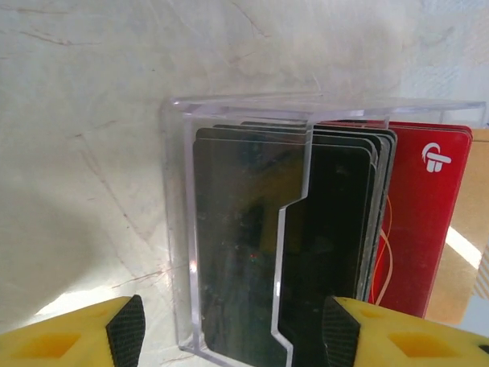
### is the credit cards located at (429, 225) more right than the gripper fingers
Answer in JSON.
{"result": true}

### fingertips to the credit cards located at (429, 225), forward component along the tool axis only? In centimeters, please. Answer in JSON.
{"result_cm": 3.5}

